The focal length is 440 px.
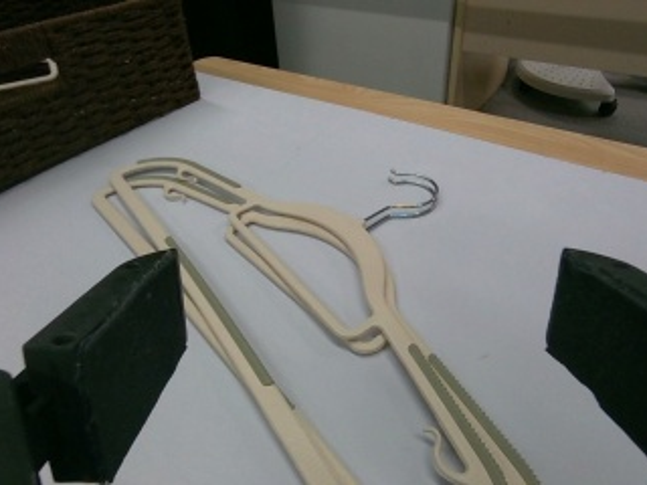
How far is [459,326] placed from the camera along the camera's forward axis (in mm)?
253

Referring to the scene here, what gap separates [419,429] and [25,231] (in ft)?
1.110

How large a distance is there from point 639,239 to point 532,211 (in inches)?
2.74

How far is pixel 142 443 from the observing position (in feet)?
0.706

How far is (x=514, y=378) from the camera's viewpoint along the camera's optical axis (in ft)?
0.738

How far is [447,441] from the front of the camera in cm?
20.5

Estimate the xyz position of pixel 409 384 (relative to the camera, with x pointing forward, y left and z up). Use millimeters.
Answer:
(228, -45, -74)

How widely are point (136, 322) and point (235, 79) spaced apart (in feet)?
1.957

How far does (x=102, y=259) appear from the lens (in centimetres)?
32.3

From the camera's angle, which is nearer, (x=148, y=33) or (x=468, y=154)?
(x=468, y=154)

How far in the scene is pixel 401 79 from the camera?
5.132 ft

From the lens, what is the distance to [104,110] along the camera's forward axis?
1.470 feet

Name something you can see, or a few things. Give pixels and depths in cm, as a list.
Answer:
- basket (49, 91): 40.3 cm

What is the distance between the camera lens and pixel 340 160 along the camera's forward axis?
0.400m

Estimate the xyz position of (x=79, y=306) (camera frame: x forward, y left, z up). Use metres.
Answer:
(0.073, 0.040, -0.011)

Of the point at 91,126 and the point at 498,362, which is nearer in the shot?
the point at 498,362

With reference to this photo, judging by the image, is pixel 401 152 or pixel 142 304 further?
pixel 401 152

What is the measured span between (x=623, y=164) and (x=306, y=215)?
0.970ft
